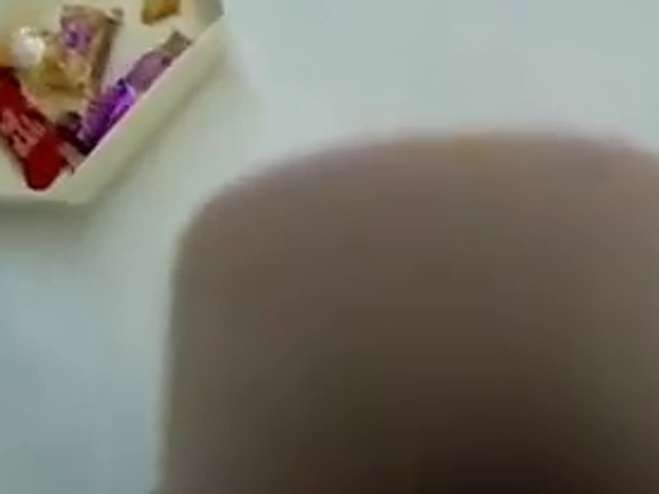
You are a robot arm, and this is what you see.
the spot at (x=192, y=425) distance from viewpoint	4.7 inches
depth of the spot at (x=82, y=51)	9.5 inches
deeper object, the spot at (x=182, y=480) vs the spot at (x=75, y=421)	the spot at (x=75, y=421)
